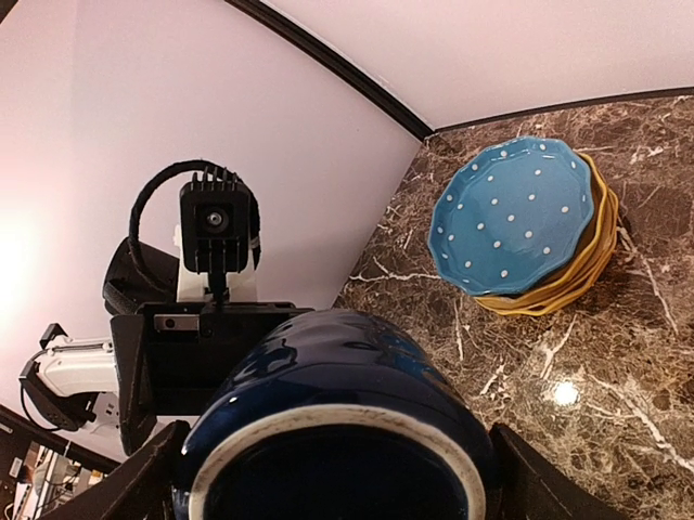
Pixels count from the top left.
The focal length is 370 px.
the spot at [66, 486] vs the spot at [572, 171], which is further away the spot at [66, 486]
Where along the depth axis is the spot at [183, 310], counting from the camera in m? approximately 0.203 m
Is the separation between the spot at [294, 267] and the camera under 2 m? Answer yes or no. yes
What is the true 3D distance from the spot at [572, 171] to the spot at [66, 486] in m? approximately 1.194 m
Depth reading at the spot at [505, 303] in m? approximately 0.331 m
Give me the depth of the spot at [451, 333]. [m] approximately 0.439 m
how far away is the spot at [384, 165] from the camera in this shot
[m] approximately 0.793 m
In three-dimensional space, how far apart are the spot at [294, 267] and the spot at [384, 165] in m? approximately 0.295 m
